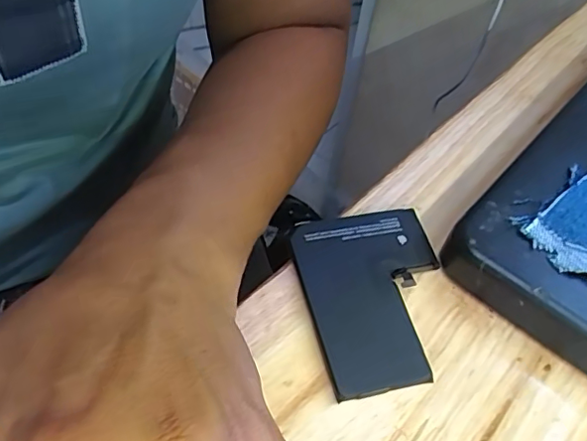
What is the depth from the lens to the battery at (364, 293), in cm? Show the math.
Edges: (365, 213), (364, 397)
Real span across the line of sight ≈ 7.3 cm
Span in pixels = sqrt((365 - 364)^2 + (397 - 213)^2) = 184 px
Focal length ≈ 560 px
Depth = focal length * real span / span in pixels = 560 * 7.3 / 184 = 22.2 cm
